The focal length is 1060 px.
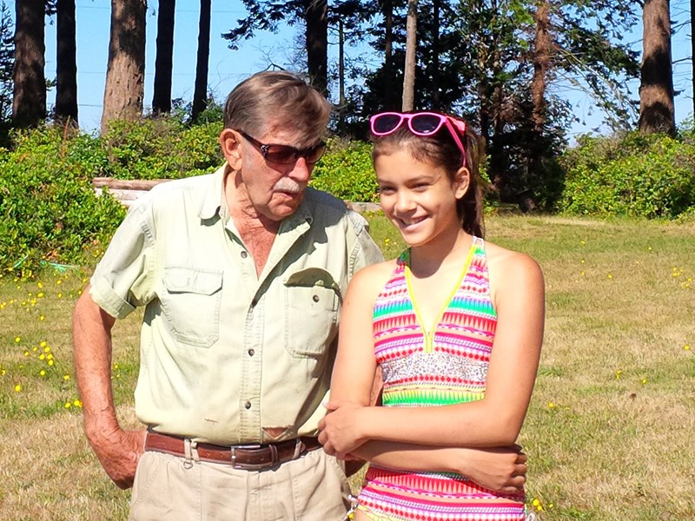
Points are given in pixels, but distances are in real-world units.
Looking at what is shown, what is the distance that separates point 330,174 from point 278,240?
16.4m

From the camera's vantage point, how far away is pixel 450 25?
27250 mm

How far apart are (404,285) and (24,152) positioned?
15421 mm

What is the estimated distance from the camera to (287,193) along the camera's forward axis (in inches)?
118

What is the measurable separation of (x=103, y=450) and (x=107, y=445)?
26 mm

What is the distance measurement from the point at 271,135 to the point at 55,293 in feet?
30.0

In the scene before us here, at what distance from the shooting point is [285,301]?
3031 millimetres

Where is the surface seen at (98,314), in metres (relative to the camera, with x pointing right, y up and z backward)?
(-0.75, -0.16, -3.19)

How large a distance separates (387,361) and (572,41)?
23965mm

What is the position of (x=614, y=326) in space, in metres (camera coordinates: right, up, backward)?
(2.50, -0.61, -9.90)

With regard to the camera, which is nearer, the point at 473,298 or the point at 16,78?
the point at 473,298

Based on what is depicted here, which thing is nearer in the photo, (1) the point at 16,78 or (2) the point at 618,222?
(2) the point at 618,222

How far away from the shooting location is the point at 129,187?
50.4 feet

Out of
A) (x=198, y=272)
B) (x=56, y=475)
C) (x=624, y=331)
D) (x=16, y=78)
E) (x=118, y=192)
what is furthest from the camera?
(x=16, y=78)

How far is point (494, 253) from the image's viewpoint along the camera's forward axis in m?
2.62

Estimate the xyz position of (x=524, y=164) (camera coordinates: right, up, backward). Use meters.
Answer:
(4.20, 2.28, -25.16)

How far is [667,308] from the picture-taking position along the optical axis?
10.8 meters

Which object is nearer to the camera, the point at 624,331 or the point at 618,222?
the point at 624,331

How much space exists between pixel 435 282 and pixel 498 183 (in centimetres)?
2285

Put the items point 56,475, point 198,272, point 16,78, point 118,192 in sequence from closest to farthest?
point 198,272 → point 56,475 → point 118,192 → point 16,78

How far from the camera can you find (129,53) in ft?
63.8

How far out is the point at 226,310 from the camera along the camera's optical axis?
3.00 m

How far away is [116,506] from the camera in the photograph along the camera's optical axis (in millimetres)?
5312
